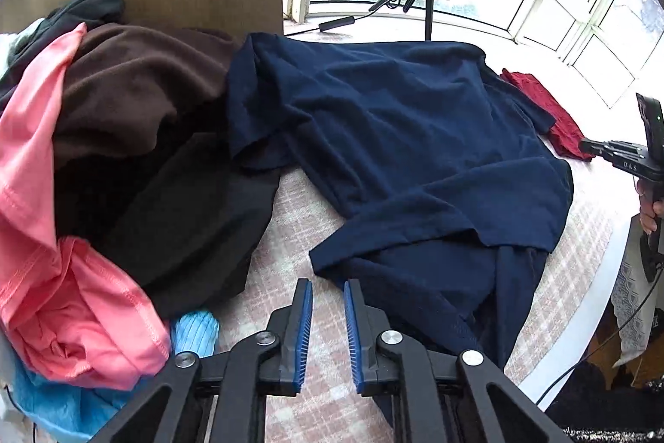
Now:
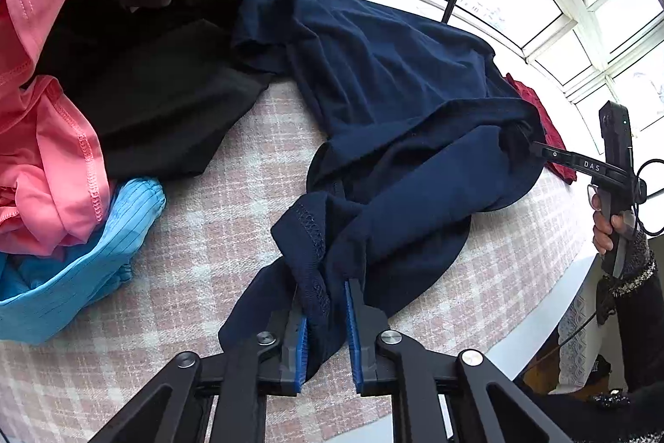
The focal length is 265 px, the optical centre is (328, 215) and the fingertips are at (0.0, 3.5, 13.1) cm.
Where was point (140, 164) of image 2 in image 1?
[186, 301]
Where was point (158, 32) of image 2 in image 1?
[155, 164]
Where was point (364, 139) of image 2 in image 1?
[384, 219]
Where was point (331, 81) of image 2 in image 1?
[337, 163]
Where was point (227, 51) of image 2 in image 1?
[229, 160]
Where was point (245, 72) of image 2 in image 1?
[253, 175]
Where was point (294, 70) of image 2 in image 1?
[298, 159]
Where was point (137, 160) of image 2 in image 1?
[182, 298]
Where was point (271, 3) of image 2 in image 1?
[254, 90]
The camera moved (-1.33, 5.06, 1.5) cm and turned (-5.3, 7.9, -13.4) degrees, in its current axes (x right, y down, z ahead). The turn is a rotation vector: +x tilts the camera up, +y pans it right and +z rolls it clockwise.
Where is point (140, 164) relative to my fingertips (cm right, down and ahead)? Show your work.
In image 1: (186, 301)
Lens distortion: too large to triangulate
Depth by eye: about 12.8 cm
Right of the camera: about -11.4 cm
Down from the camera: about -3.1 cm
From the fingertips = (right, down, depth) - fingertips = (-11.4, -3.1, 12.8) - (0.0, 3.5, 13.1) = (-11.4, -6.6, -0.3) cm
Would closing now pinch that exact spot? no
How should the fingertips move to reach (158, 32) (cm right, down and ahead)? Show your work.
In image 1: (155, 164)
Lens distortion: too large to triangulate
Depth by eye: about 13.0 cm
Right of the camera: about -12.7 cm
Down from the camera: about -13.6 cm
From the fingertips = (right, down, depth) - fingertips = (-12.7, -13.6, 13.0) - (0.0, 3.5, 13.1) = (-12.7, -17.1, -0.1) cm
Would closing now pinch that exact spot? no
